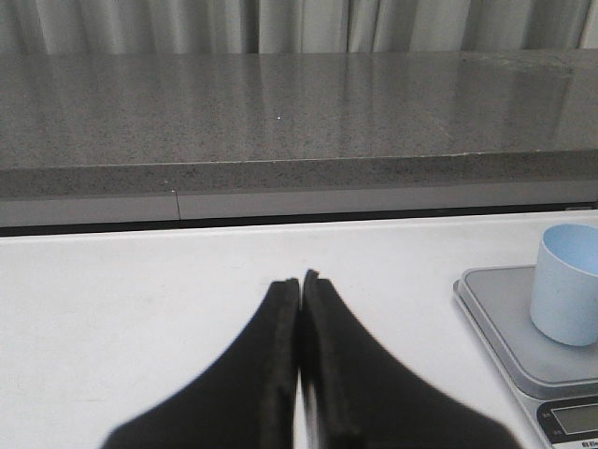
<question>Tell me how far into the scene pixel (169, 287) sits, measured from the camera. I need it in m.</question>
<answer>That's 0.51 meters.</answer>
<question>If I'm looking through this camera, how far away is pixel (134, 14), in m?</question>
<answer>Roughly 1.07 meters from the viewpoint.</answer>
<question>Camera distance of pixel (232, 392), in m?</question>
<answer>About 0.07 meters from the camera.</answer>
<question>distance from camera to pixel (364, 251), in m?</question>
<answer>0.57 meters from the camera.</answer>
<question>how far away is pixel (582, 377) from pixel (134, 14)
I need it in m.</question>
<answer>Approximately 1.10 meters.</answer>
